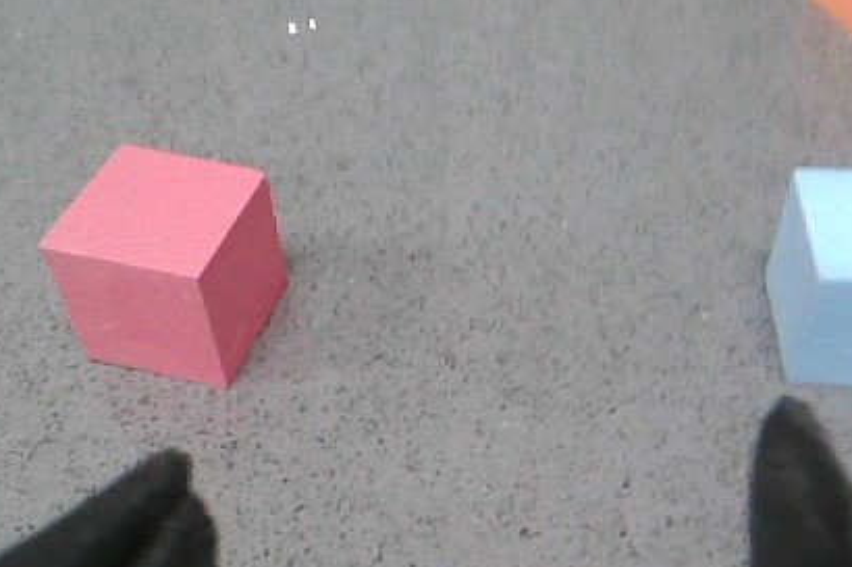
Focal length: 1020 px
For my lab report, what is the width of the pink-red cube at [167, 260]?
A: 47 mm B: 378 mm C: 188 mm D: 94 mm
D
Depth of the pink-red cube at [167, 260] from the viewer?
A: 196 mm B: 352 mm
B
